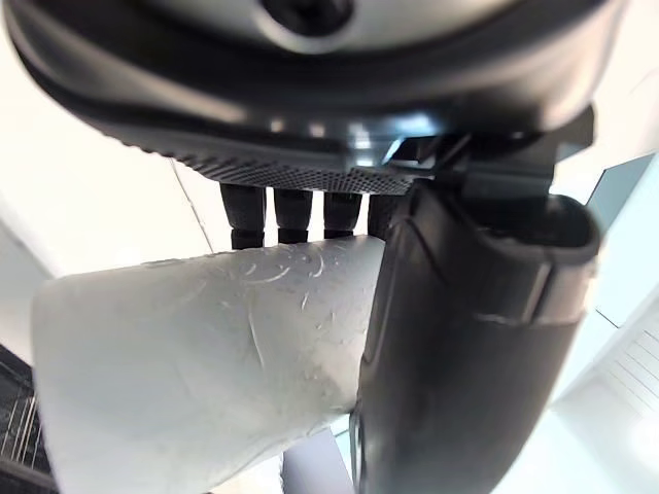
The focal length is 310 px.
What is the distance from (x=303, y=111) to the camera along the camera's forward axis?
0.05 meters

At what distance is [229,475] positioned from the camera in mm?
76

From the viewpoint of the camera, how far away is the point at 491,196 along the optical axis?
0.05m

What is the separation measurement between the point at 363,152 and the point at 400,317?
0.108 feet

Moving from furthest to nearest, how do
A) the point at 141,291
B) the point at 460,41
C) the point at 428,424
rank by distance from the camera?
1. the point at 141,291
2. the point at 428,424
3. the point at 460,41

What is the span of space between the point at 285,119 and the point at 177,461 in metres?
0.08

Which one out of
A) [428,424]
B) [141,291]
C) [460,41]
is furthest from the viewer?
[141,291]

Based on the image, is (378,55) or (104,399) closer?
(378,55)

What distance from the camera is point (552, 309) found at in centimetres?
4.9

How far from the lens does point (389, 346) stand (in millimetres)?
65

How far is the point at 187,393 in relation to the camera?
80 millimetres

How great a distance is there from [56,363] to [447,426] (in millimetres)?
90

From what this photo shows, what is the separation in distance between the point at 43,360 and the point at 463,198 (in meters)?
0.10

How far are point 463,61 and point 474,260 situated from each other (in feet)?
0.10

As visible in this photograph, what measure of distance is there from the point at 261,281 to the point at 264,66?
71 mm

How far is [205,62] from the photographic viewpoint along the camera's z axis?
0.156ft

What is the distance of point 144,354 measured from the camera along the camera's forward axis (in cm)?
8.1

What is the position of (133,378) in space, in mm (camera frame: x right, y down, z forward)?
(-52, 30, 77)

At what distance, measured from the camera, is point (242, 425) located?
3.19 inches

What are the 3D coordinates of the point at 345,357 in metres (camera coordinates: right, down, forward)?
(0.000, 0.032, 0.100)

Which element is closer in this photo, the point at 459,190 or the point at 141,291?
the point at 459,190

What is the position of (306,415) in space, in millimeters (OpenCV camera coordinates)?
(-11, 44, 87)
